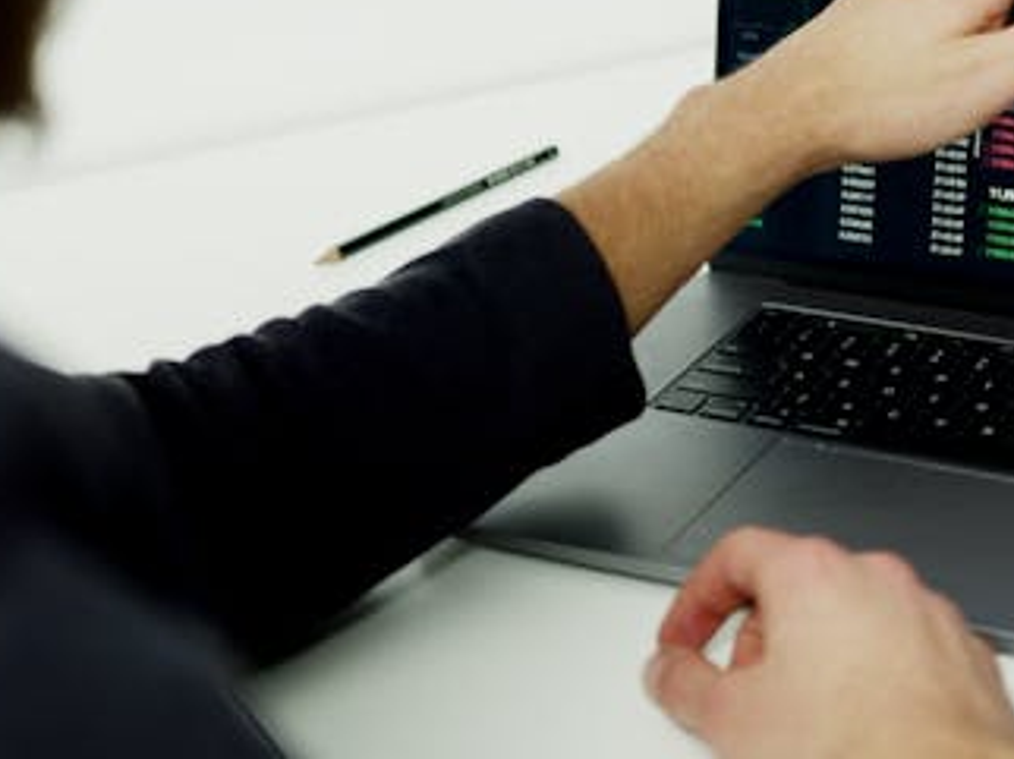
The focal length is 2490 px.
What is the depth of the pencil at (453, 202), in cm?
154.8
